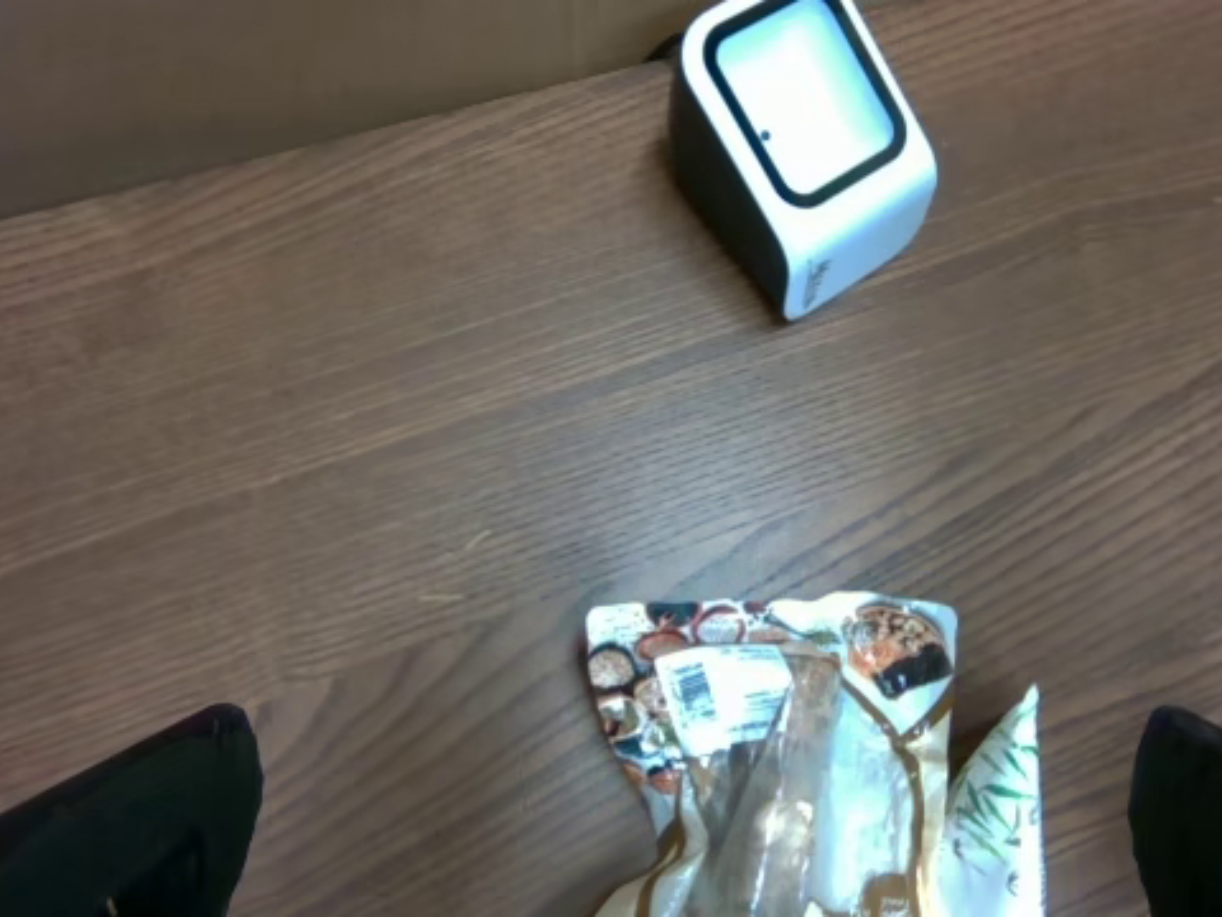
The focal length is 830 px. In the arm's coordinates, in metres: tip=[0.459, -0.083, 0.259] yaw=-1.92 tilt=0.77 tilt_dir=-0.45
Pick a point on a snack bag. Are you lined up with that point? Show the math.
Snack bag: pixel (772, 704)
Going straight down, the gripper lands at: (616, 734)
Offset right in the image ≈ 0.058 m
Offset up in the image ≈ 0.013 m
Image right, in the arm's axes = (cos(yaw), sin(yaw)) = (cos(-1.92), sin(-1.92)) = (-0.342, -0.940)
Image up, in the arm's axes = (-sin(yaw), cos(yaw)) = (0.940, -0.342)
Move = offset right × image right + offset up × image up = 0.058 × (-0.342, -0.940) + 0.013 × (0.940, -0.342) = (-0.008, -0.059) m
Goal = tip + move = (0.459, -0.083) + (-0.008, -0.059) = (0.451, -0.142) m
Distance to move = √((-0.008)² + (-0.059)²) = 0.060 m
Lined up (within 0.02 m)? 0.060 ≥ 0.02, so no
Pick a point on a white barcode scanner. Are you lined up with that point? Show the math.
White barcode scanner: pixel (795, 136)
Going straight down, the gripper lands at: (616, 734)
Offset right in the image ≈ 0.067 m
Offset up in the image ≈ 0.243 m
Image right, in the arm's axes = (cos(yaw), sin(yaw)) = (cos(-1.92), sin(-1.92)) = (-0.342, -0.940)
Image up, in the arm's axes = (-sin(yaw), cos(yaw)) = (0.940, -0.342)
Move = offset right × image right + offset up × image up = 0.067 × (-0.342, -0.940) + 0.243 × (0.940, -0.342) = (0.206, -0.146) m
Goal = tip + move = (0.459, -0.083) + (0.206, -0.146) = (0.665, -0.229) m
Distance to move = √(0.206² + (-0.146)²) = 0.252 m
Lined up (within 0.02 m)? 0.252 ≥ 0.02, so no
